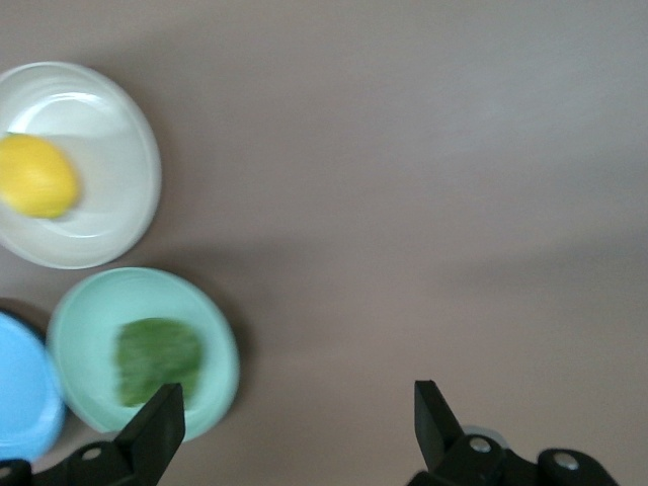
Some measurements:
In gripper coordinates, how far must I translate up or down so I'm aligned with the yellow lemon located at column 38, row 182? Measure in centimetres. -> 9.3 centimetres up
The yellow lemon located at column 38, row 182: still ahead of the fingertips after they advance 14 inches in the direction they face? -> no
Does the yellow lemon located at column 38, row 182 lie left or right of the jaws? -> left
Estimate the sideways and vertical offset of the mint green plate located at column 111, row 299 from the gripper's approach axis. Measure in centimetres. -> 21.6 centimetres left and 2.8 centimetres down
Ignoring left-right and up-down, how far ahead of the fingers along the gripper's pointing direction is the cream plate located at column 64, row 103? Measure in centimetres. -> ~24.2 centimetres
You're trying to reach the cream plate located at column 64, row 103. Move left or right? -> left
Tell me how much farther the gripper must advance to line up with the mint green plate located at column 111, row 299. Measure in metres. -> ~0.252 metres
